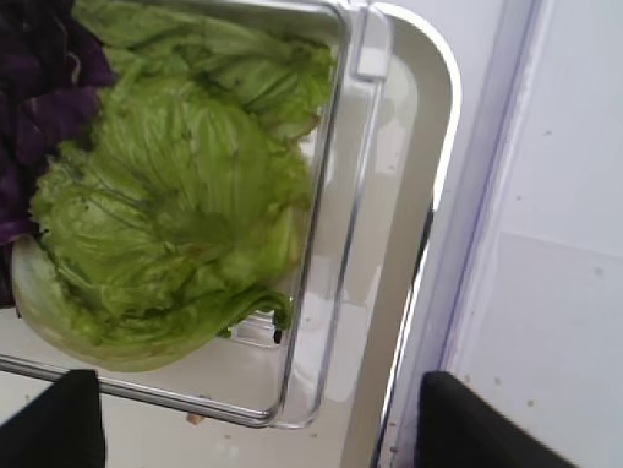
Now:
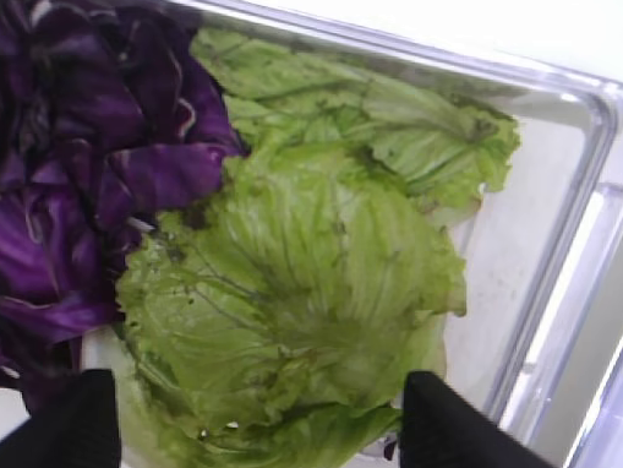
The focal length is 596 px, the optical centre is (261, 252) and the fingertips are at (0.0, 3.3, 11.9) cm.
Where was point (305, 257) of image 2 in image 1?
[165, 161]
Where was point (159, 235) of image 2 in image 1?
[61, 160]
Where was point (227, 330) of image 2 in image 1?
[118, 230]
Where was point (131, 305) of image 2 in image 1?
[41, 214]
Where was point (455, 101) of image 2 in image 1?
[283, 36]
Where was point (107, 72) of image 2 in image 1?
[10, 37]
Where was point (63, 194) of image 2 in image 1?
out of view
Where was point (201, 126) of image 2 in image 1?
[89, 73]
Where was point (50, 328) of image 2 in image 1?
out of view
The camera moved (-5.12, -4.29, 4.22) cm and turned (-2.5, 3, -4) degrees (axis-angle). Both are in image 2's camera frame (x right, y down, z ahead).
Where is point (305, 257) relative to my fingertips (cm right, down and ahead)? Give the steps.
In image 1: (165, 161)
Lens distortion: small
With the camera's turn undone = (165, 161) rotated by (2.5, -3, 4) degrees = (139, 125)
Shift in x = 139 - 305 = -166 px
Pixels from centre = 139 - 261 = -122 px
Depth = (focal length × move right - pixels from centre × move ahead) / shift = (596 × (-5.12) - (-122) × 4.22) / (-166) = (-3051.52 - (-514.84)) / (-166) = -2536.68 / (-166) = 15.3 cm
Right of the camera = (x - centre x) × depth / focal length = (305 - 261) × 15.3 / 596 = 1.1 cm
Down from the camera = (y - centre y) × depth / focal length = (257 - 252) × 15.3 / 596 = 0.1 cm
Offset = (right, down, depth) - fingertips = (1.1, 0.1, 15.3) - (0.0, 3.3, 11.9) = (1.1, -3.2, 3.4) cm
Between the fingers? no
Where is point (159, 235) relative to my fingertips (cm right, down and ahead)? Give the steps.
In image 1: (61, 160)
Lens distortion: small
With the camera's turn undone = (61, 160) rotated by (2.5, -3, 4) degrees = (32, 116)
Shift in x = 32 - 159 = -127 px
Pixels from centre = 32 - 261 = -229 px
Depth = (focal length × move right - pixels from centre × move ahead) / shift = (596 × (-5.12) - (-229) × 4.22) / (-127) = (-3051.52 - (-966.38)) / (-127) = -2085.14 / (-127) = 16.4 cm
Right of the camera = (x - centre x) × depth / focal length = (159 - 261) × 16.4 / 596 = -2.8 cm
Down from the camera = (y - centre y) × depth / focal length = (235 - 252) × 16.4 / 596 = -0.5 cm
Offset = (right, down, depth) - fingertips = (-2.8, -0.5, 16.4) - (0.0, 3.3, 11.9) = (-2.8, -3.8, 4.5) cm
Between the fingers? no
